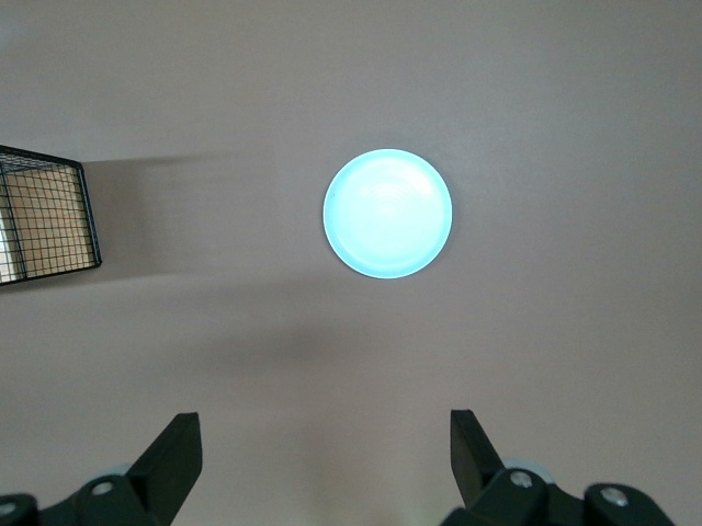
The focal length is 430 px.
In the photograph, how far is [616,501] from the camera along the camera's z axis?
3.66 inches

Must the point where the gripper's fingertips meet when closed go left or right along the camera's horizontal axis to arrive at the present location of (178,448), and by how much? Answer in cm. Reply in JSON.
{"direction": "left", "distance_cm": 4.4}

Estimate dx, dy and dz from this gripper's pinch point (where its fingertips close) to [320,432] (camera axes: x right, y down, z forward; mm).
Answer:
(-41, 206, 507)

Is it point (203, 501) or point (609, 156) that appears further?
point (203, 501)

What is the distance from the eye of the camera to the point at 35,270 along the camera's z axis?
62.0 cm

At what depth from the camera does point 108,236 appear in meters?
0.639

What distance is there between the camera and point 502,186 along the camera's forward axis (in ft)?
2.025

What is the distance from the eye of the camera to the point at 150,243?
0.639m

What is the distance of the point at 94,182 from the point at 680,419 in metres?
0.967

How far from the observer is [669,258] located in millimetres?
624

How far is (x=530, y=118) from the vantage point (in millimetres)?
604

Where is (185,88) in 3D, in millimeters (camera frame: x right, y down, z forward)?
(-242, -255, 609)

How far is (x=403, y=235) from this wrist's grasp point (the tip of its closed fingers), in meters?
0.482

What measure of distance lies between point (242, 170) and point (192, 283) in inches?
7.39

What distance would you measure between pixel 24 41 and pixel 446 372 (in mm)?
787

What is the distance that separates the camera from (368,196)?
2.037ft

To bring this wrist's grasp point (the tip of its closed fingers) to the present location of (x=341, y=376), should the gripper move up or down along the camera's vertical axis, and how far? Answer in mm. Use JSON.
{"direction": "down", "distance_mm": 114}

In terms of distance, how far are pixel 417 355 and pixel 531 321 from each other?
0.180 meters

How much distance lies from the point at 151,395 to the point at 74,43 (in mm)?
536

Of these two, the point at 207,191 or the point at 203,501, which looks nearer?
the point at 207,191

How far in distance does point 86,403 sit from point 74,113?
0.449m

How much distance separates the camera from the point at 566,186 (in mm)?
615

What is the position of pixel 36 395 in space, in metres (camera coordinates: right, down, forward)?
(-0.507, 0.209, 0.672)

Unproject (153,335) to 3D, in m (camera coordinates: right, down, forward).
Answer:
(-0.312, 0.111, 0.657)

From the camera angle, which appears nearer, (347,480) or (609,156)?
(609,156)
